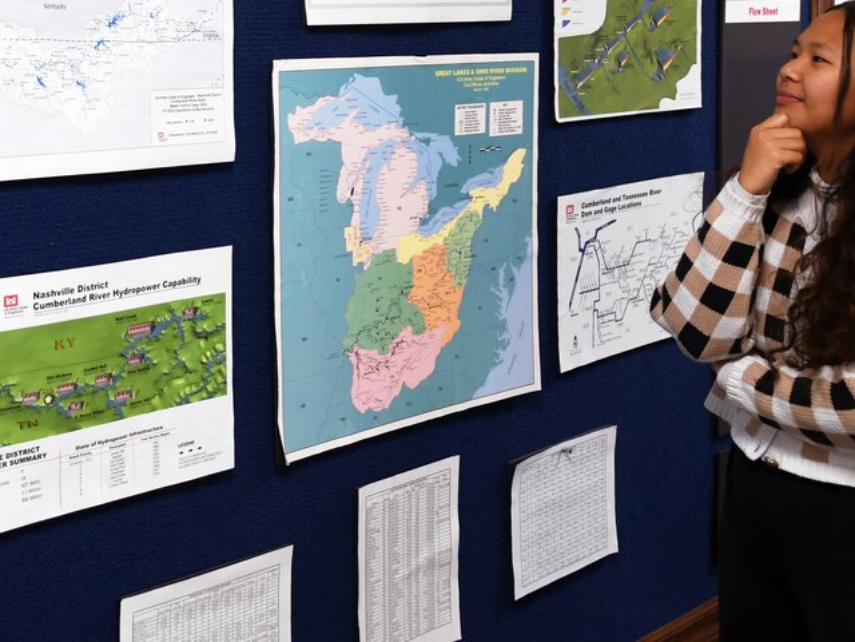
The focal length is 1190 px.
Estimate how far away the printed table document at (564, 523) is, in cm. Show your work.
Endpoints: (615, 426), (515, 599)
Physical span ≈ 39.2 cm
Apparent span = √((615 - 515)² + (599 - 426)²) = 200 px
Distance = focal length · physical span / apparent span = 1190 · 39.2 / 200 = 233.2 cm
